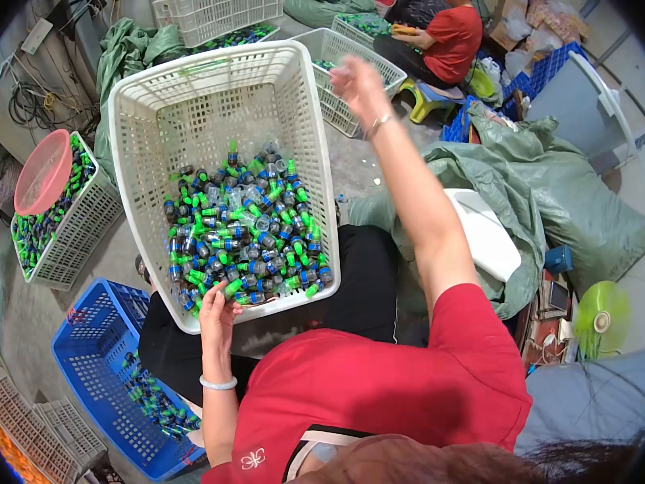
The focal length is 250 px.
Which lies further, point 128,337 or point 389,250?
point 128,337

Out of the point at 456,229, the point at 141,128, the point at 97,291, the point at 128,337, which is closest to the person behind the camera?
the point at 456,229

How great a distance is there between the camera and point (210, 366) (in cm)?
38.7

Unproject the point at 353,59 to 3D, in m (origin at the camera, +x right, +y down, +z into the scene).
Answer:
(0.048, -0.285, 0.309)

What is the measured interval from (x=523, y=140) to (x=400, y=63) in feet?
3.036

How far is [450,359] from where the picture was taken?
20.3cm

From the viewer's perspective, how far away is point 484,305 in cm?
23.1

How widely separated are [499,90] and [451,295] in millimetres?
2082

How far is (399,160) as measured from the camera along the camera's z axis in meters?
0.329

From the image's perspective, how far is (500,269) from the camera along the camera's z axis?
1.451 ft

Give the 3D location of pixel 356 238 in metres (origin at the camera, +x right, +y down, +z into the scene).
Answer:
(0.081, -0.009, 0.598)

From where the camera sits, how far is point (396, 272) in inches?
22.64

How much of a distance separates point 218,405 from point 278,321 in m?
0.534

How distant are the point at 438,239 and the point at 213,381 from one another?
1.498 feet

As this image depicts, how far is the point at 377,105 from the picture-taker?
1.057ft

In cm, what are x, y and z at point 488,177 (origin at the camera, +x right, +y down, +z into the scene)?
(46.1, -17.9, 55.8)

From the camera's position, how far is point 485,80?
54.37 inches

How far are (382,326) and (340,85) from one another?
20.90 inches

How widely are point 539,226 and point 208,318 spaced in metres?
0.839

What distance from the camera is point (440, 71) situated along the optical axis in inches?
39.92

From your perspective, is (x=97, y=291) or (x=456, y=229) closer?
(x=456, y=229)

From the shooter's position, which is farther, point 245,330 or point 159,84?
point 245,330

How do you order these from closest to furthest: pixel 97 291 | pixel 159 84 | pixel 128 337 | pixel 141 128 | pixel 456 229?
pixel 456 229 → pixel 159 84 → pixel 141 128 → pixel 97 291 → pixel 128 337
